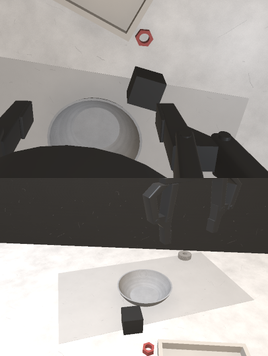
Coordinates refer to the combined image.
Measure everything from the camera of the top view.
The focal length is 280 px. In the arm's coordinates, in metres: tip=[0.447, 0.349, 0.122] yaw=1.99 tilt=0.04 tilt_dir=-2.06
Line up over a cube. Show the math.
Cube: pixel (146, 88)
Where the gripper would land: (110, 29)
Error right in the picture ≈ 0.045 m
Error up in the picture ≈ -0.064 m
Picture right, in the arm's axes = (cos(yaw), sin(yaw)) = (cos(1.99), sin(1.99)) = (-0.407, 0.913)
Picture up, in the arm's axes = (-sin(yaw), cos(yaw)) = (-0.913, -0.407)
Move = error right · picture right + error up · picture up = 0.045 · (-0.407, 0.913) + (-0.064) · (-0.913, -0.407) = (0.040, 0.067) m
New position = tip + move = (0.447, 0.349) + (0.040, 0.067) = (0.487, 0.416) m
Length of the move = √(0.040² + 0.067²) = 0.078 m
Lined up to begin with (within 0.02 m)? 0.078 ≥ 0.02, so no
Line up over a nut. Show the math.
Nut: pixel (146, 42)
Where the gripper would land: (110, 29)
Error right in the picture ≈ 0.045 m
Error up in the picture ≈ -0.015 m
Picture right, in the arm's axes = (cos(yaw), sin(yaw)) = (cos(1.99), sin(1.99)) = (-0.407, 0.913)
Picture up, in the arm's axes = (-sin(yaw), cos(yaw)) = (-0.913, -0.407)
Move = error right · picture right + error up · picture up = 0.045 · (-0.407, 0.913) + (-0.015) · (-0.913, -0.407) = (-0.005, 0.047) m
New position = tip + move = (0.447, 0.349) + (-0.005, 0.047) = (0.442, 0.396) m
Length of the move = √((-0.005)² + 0.047²) = 0.047 m
Lined up to begin with (within 0.02 m)? 0.047 ≥ 0.02, so no
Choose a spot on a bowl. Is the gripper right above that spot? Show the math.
Bowl: pixel (96, 127)
Where the gripper would land: (110, 29)
Error right in the picture ≈ -0.017 m
Error up in the picture ≈ -0.139 m
Picture right, in the arm's axes = (cos(yaw), sin(yaw)) = (cos(1.99), sin(1.99)) = (-0.407, 0.913)
Picture up, in the arm's axes = (-sin(yaw), cos(yaw)) = (-0.913, -0.407)
Move = error right · picture right + error up · picture up = -0.017 · (-0.407, 0.913) + (-0.139) · (-0.913, -0.407) = (0.134, 0.041) m
New position = tip + move = (0.447, 0.349) + (0.134, 0.041) = (0.581, 0.390) m
Length of the move = √(0.134² + 0.041²) = 0.140 m
Lined up (within 0.02 m)? 0.140 ≥ 0.02, so no
